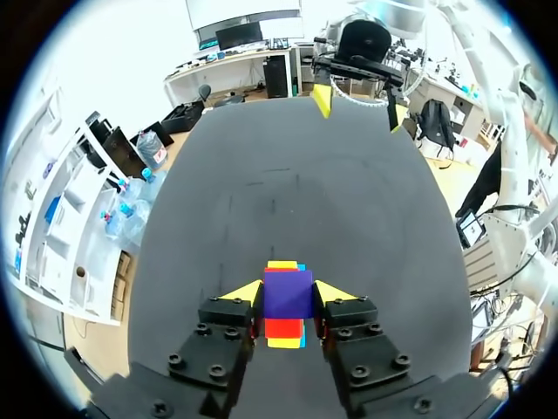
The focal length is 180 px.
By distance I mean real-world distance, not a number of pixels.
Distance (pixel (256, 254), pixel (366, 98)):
277.4 cm
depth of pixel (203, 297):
25.3 cm
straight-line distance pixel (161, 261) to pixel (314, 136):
44.4 cm
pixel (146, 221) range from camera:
83.3 cm
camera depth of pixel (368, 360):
4.4 cm
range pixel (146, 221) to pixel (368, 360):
115.8 cm
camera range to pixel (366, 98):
209.4 cm
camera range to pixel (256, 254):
28.6 cm
